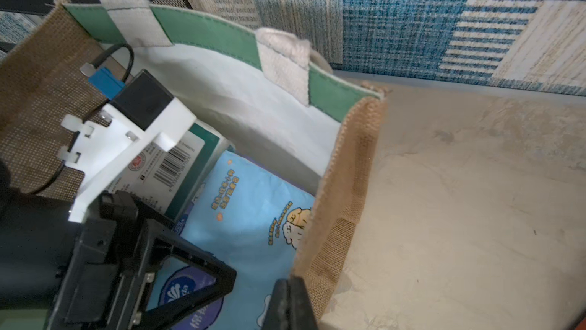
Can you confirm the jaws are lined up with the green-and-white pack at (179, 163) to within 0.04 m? No
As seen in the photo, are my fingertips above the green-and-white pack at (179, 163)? No
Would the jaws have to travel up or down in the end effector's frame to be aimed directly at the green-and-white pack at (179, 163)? Down
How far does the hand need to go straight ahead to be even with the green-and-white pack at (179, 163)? 0.141 m
